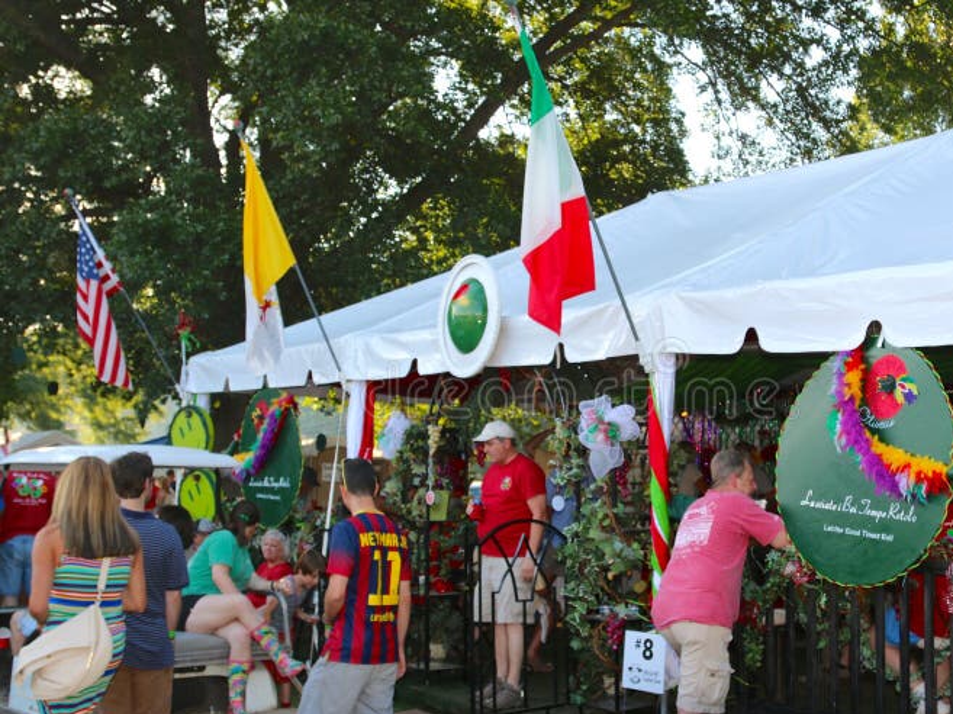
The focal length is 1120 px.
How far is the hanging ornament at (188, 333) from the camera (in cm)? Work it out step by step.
Endpoints: (181, 309), (191, 351)
Physical span ≈ 40.4 cm
Span in the image = √((191 − 181)² + (351 − 309)²) = 43 px
Distance = focal length × physical span / span in the image = 1120 × 40.4 / 43 = 1052.3 cm
